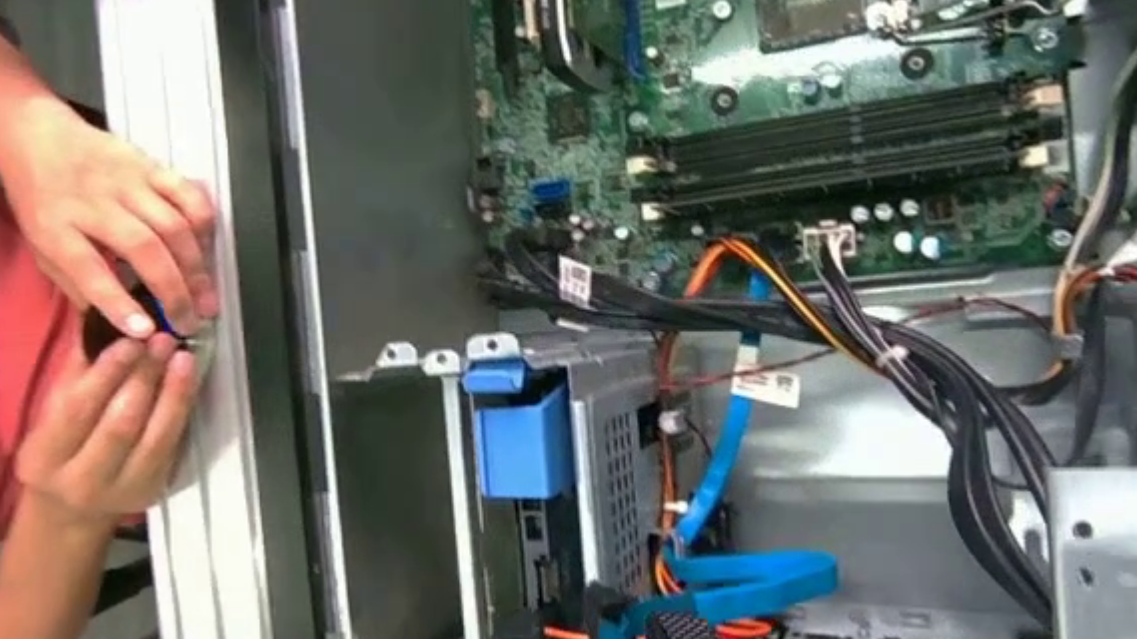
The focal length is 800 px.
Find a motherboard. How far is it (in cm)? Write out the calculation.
Location: (784, 50)
Edges: (478, 71), (1066, 71)
Span in pixels = 1066 - 478 = 588 px
Physical span: about 24.6 cm
Distance = focal length * physical span / span in pixels = 800 * 24.6 / 588 = 33.5 cm
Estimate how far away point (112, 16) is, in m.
0.531
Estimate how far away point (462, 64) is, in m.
0.383
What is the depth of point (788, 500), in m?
0.353
